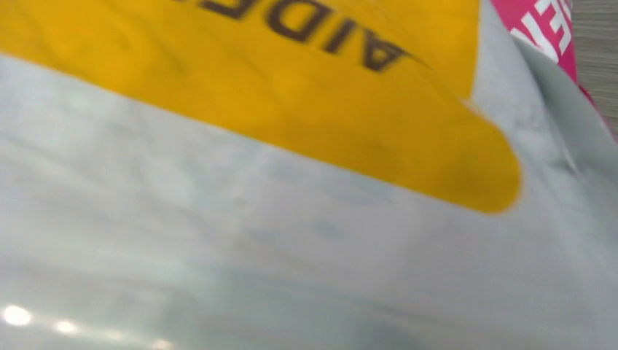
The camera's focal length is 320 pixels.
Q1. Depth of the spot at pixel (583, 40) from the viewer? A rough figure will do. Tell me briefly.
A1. Roughly 0.21 m.

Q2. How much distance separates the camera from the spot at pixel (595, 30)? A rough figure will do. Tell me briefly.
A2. Roughly 0.21 m.

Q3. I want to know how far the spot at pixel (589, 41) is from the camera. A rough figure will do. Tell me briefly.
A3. About 0.21 m.

